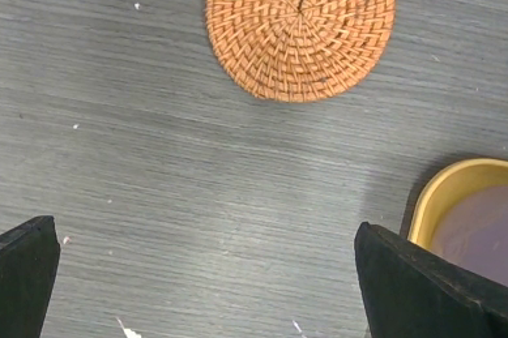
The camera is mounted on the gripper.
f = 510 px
<question>If the yellow rectangular tray @ 464,178 were picked up and set down at the wicker coaster @ 301,1, which way would it have moved across the image: left or right?</question>
<answer>left</answer>
<question>On screen, must the yellow rectangular tray @ 464,178 move down or up to reach the wicker coaster @ 301,1?</question>
<answer>up</answer>
